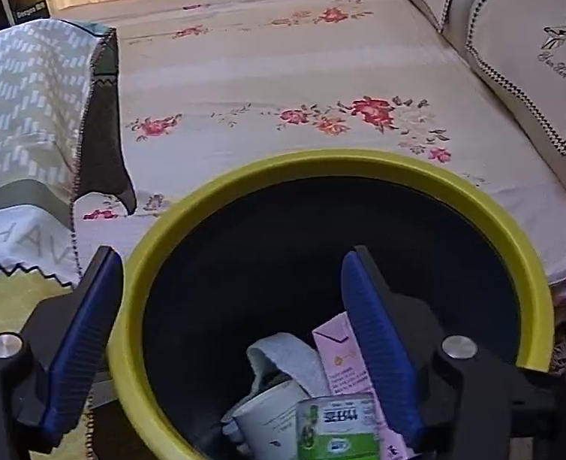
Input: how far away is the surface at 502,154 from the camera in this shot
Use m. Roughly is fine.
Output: 1.02
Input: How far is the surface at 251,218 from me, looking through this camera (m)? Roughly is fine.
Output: 0.32
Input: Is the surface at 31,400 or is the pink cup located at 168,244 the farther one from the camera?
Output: not visible
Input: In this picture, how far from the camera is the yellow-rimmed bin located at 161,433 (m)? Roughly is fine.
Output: 0.18
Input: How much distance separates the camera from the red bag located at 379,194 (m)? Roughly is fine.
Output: no red bag visible
